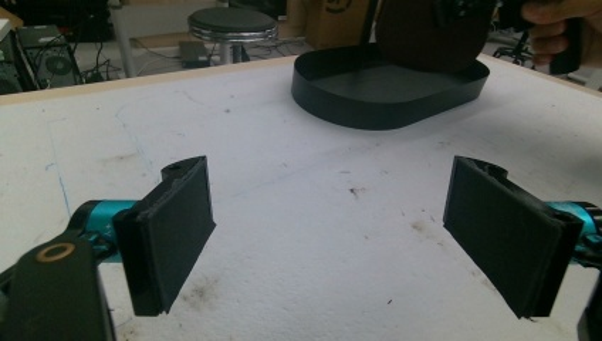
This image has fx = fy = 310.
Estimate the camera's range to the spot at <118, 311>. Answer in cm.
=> 14.5 centimeters.
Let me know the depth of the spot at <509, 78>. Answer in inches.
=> 19.2 inches.
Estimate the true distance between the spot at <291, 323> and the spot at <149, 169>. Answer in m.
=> 0.152 meters.
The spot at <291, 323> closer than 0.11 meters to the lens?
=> No.
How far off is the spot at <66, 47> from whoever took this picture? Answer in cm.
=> 121.2 centimeters.
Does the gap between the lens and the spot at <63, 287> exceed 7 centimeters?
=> No.
